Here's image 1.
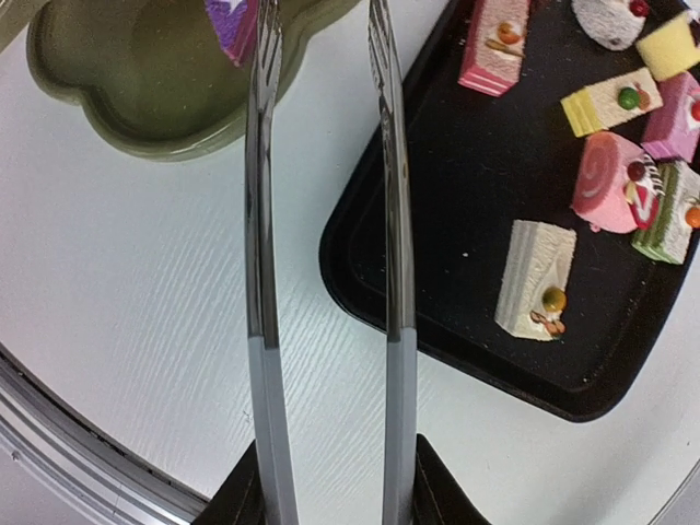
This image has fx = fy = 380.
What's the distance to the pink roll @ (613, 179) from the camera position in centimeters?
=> The camera is separated from the pink roll @ (613, 179) by 16.9 cm.
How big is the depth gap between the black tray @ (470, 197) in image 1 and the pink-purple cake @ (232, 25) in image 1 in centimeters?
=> Along the optical axis, the black tray @ (470, 197) in image 1 lies beyond the pink-purple cake @ (232, 25) in image 1 by 4.0 cm.
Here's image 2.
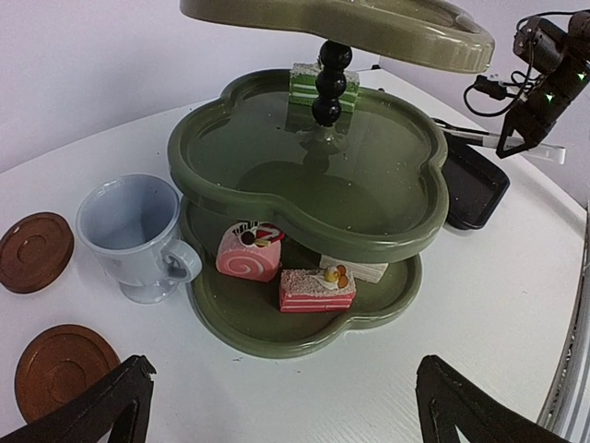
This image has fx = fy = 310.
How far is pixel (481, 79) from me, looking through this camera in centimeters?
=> In camera coordinates, pixel (481, 79) has a depth of 39.4 cm.
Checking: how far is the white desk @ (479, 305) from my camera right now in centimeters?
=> The camera sees the white desk @ (479, 305) at a depth of 31.2 cm.
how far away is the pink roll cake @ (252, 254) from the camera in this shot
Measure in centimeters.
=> The scene depth at the pink roll cake @ (252, 254) is 27.3 cm.
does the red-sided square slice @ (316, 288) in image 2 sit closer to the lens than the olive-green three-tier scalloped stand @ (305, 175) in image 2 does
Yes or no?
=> No.
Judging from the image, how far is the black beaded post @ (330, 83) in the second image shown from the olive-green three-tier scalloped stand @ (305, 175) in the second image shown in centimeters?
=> Measured point to point, the black beaded post @ (330, 83) in the second image shown and the olive-green three-tier scalloped stand @ (305, 175) in the second image shown are 6.9 cm apart.
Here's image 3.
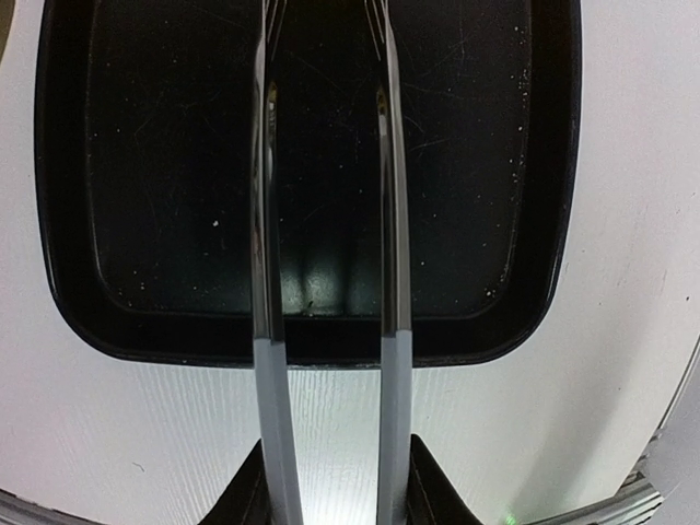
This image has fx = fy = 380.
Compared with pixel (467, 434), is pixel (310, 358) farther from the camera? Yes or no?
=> No.
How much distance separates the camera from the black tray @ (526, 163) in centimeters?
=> The range from the camera to the black tray @ (526, 163) is 16.5 cm.
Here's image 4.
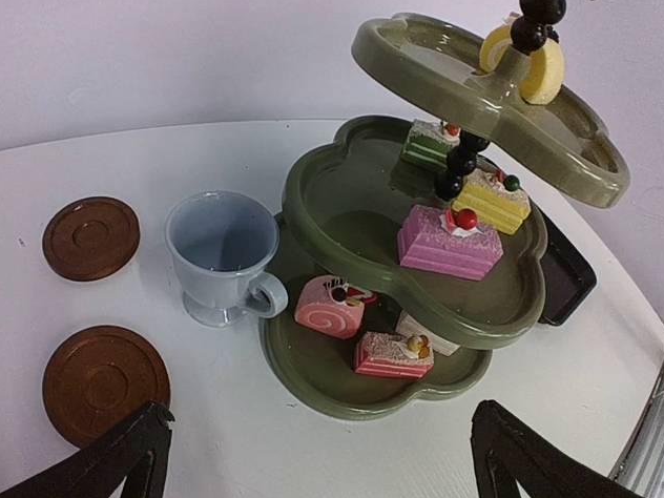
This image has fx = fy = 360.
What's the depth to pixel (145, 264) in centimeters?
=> The scene depth at pixel (145, 264) is 32.2 cm.
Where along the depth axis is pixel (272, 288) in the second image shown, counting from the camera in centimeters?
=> The camera is separated from pixel (272, 288) in the second image shown by 29.9 cm.
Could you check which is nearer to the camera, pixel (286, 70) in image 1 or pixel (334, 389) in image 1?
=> Between pixel (334, 389) in image 1 and pixel (286, 70) in image 1, the nearer to the camera turns out to be pixel (286, 70) in image 1.
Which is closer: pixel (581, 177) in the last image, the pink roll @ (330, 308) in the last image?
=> Comparing pixel (581, 177) in the last image and the pink roll @ (330, 308) in the last image, the smaller distance from the camera belongs to pixel (581, 177) in the last image.
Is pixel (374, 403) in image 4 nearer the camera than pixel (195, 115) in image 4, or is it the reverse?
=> Depth-wise, of pixel (374, 403) in image 4 and pixel (195, 115) in image 4, the nearer is pixel (374, 403) in image 4.
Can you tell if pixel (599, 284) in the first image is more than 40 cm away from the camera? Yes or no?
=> No.
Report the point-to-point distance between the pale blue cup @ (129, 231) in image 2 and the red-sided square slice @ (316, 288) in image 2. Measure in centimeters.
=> A string stretched from the pale blue cup @ (129, 231) in image 2 to the red-sided square slice @ (316, 288) in image 2 would measure 18.2 cm.
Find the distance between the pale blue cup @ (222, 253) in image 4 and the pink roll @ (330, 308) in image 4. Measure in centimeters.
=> The vector from the pale blue cup @ (222, 253) in image 4 to the pink roll @ (330, 308) in image 4 has a length of 10.7 cm.
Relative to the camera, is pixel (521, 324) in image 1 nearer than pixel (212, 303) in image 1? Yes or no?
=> Yes.
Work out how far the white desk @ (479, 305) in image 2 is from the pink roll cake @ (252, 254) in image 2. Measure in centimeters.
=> A string stretched from the white desk @ (479, 305) in image 2 to the pink roll cake @ (252, 254) in image 2 would measure 27.3 cm.
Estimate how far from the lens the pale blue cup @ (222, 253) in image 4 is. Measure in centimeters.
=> Seen from the camera, the pale blue cup @ (222, 253) in image 4 lies at a depth of 31.0 cm.
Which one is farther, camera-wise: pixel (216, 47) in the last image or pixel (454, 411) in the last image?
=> Between pixel (216, 47) in the last image and pixel (454, 411) in the last image, the greater distance from the camera belongs to pixel (216, 47) in the last image.
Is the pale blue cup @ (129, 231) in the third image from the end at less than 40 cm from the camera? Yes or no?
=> Yes.
